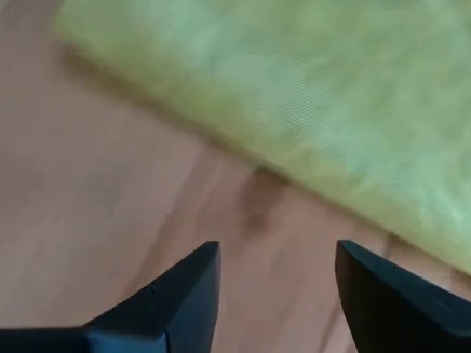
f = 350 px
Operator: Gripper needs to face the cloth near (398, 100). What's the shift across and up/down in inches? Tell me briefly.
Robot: Slide 2.7in to the right and 1.5in up.
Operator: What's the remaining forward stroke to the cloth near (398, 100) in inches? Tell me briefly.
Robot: I'd say 3.6in.
